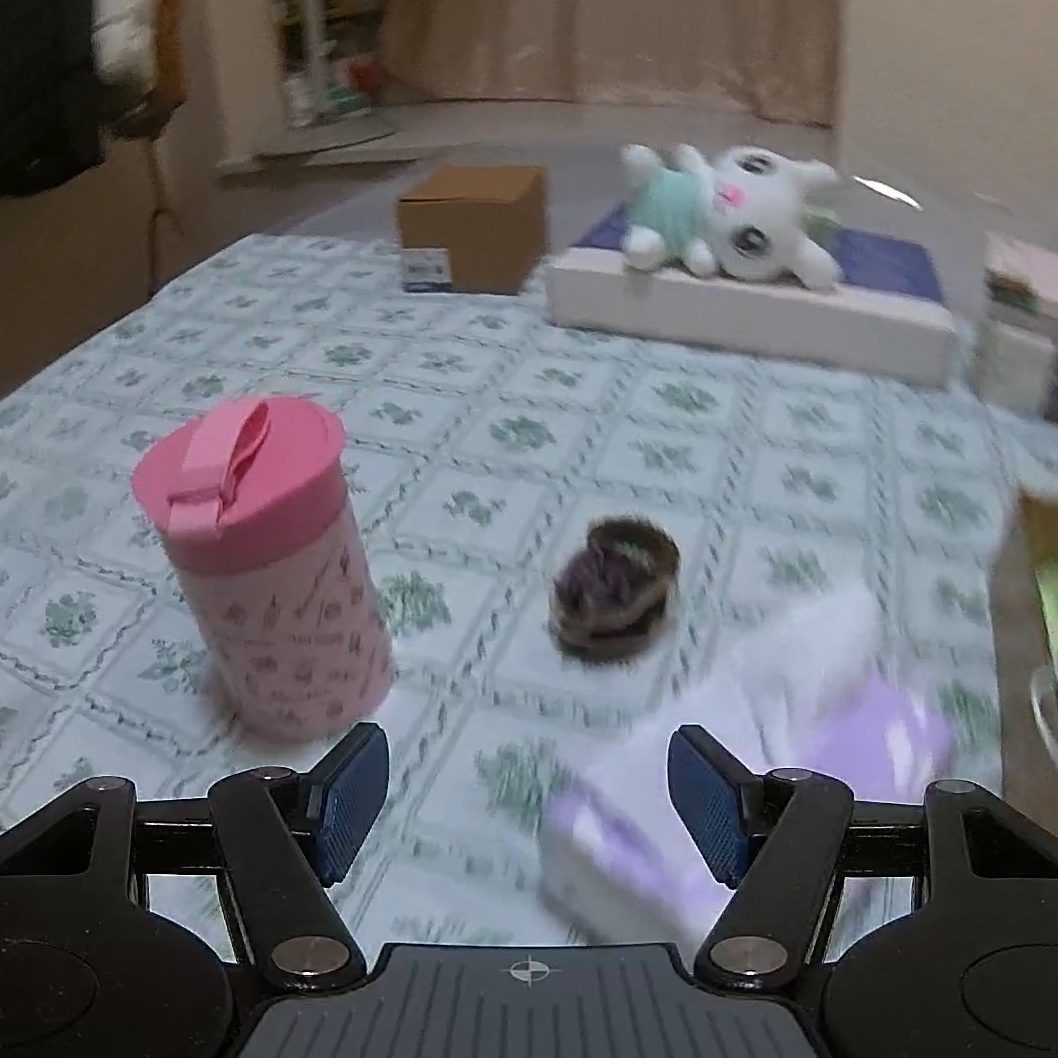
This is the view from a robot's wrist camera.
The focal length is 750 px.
The purple tissue pack lands on which side, left or right, if the image is flipped side-to-side? Answer: Left
If a sideways scanning beam hits the dark furry scrunchie after the purple tissue pack, is it travelling toward the left or right? Answer: Left
